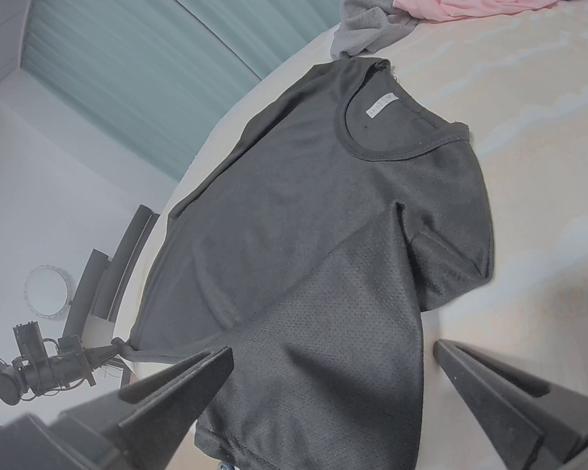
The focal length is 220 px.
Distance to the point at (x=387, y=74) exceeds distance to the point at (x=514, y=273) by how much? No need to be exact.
5 in.
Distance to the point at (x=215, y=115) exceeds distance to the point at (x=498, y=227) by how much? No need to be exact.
65 in.
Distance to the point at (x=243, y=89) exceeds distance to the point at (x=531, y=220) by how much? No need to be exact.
56 in.
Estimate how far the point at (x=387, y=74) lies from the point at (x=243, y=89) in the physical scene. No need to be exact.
66 in.
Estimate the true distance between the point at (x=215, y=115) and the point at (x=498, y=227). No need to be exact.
82 in.
